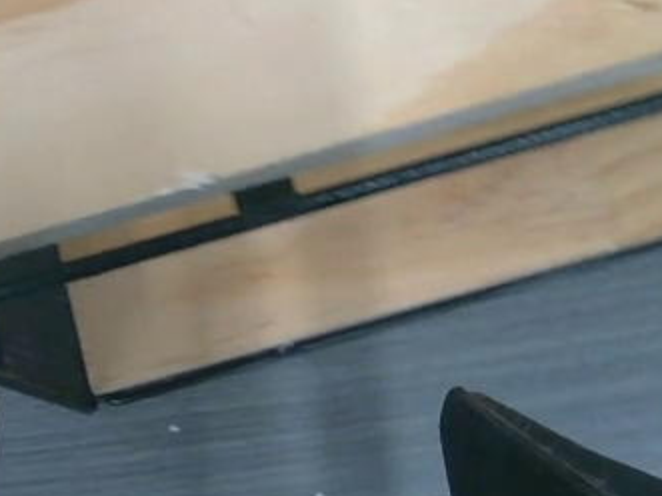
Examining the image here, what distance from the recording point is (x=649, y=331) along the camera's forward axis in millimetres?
283

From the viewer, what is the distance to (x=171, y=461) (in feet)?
0.864

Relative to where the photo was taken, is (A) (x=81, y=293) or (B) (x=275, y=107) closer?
(B) (x=275, y=107)

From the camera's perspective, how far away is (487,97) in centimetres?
12.0

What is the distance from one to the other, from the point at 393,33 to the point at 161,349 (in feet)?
0.544

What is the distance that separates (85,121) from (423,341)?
18.3cm

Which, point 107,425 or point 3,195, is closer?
point 3,195

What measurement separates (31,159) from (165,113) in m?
0.022

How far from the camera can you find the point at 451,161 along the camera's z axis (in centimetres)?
12.7

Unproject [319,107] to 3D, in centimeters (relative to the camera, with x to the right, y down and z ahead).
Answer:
(-0.2, -2.1, 11.9)

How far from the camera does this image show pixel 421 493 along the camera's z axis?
0.870 feet

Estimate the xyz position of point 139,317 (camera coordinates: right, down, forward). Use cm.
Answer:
(-6.5, 2.3, 26.1)

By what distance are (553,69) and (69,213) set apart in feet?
0.243

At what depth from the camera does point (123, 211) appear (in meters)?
0.115

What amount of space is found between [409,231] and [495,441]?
15.3 cm

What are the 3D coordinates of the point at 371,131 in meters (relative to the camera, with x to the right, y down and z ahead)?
(0.006, -0.017, 0.118)

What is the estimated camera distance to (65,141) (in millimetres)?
116

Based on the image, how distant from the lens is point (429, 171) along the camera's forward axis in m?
0.128

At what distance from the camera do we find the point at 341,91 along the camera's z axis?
0.392 ft

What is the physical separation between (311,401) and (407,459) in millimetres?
38

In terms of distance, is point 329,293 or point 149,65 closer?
point 149,65
